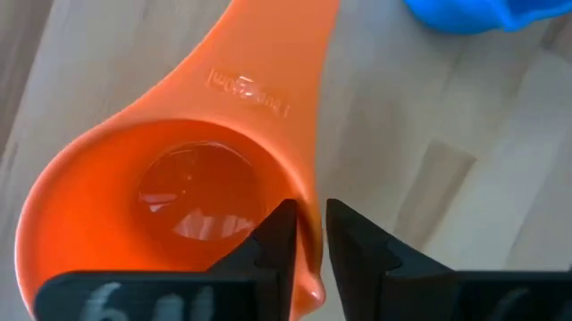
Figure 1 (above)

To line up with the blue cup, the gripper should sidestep right.
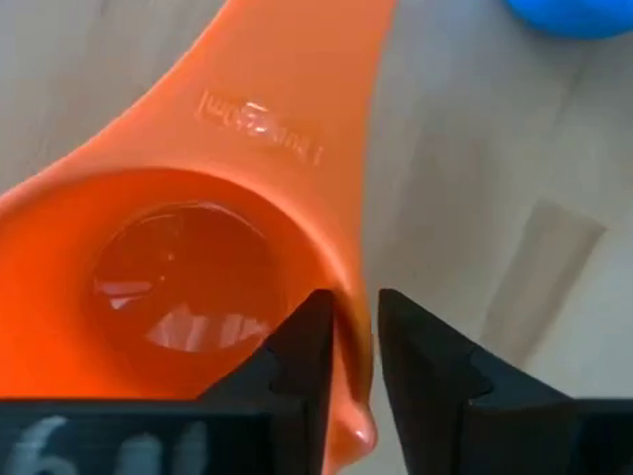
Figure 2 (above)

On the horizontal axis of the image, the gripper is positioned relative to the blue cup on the left.
